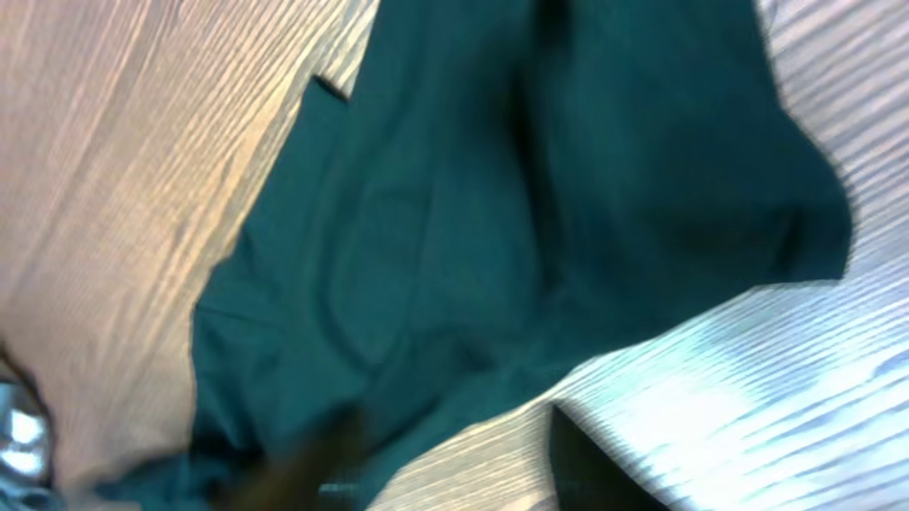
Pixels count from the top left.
Camera view: the garment near x=563, y=179 left or right of the gripper? Tell me briefly.
=> From what I can see, right.
Looking at the wrist feed, should the fingers be moved up or down to point at the garment near x=563, y=179? Tell me briefly.
=> Move the hand up.
Approach-axis distance from fingertips to the garment near x=563, y=179, please. A rough figure will do. Tell me briefly.
=> The garment near x=563, y=179 is 0.14m ahead.
